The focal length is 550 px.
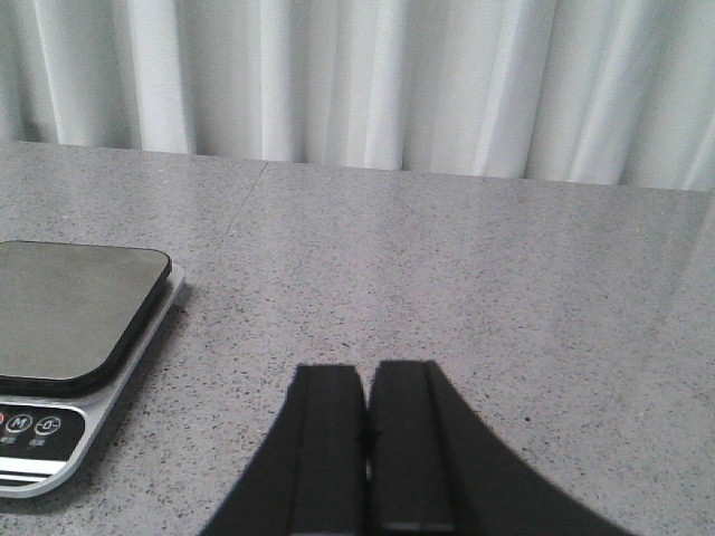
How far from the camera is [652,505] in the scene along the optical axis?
0.283 meters

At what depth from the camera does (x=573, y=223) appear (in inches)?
22.91

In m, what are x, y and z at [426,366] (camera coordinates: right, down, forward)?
(0.014, 0.022, 0.108)

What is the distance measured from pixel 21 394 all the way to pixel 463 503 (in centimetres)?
29.5

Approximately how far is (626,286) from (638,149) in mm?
294

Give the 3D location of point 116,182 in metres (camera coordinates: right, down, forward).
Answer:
(-0.260, -0.079, 0.606)

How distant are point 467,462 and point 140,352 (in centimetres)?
29.7

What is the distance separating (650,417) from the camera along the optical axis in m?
0.339

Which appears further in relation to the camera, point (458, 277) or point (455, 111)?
point (455, 111)

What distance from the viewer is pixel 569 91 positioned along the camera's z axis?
0.652m

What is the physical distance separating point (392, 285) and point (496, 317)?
0.284 ft

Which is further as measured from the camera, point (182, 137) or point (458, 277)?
point (182, 137)

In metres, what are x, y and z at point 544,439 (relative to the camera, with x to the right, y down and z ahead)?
(0.109, 0.106, 0.317)

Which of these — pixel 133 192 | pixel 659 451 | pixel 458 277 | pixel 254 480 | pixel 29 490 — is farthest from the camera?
pixel 133 192

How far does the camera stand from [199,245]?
0.494m

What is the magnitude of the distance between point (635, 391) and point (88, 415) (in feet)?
1.070

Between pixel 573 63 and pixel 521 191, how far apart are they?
0.155 meters

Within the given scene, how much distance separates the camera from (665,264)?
20.25 inches

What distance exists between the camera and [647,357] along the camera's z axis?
389 millimetres

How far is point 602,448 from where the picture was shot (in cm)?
31.4

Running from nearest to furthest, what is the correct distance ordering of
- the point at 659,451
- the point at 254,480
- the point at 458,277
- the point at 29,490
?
the point at 254,480 → the point at 29,490 → the point at 659,451 → the point at 458,277

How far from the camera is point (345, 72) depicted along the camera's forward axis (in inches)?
25.74

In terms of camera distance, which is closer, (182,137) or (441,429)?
(441,429)
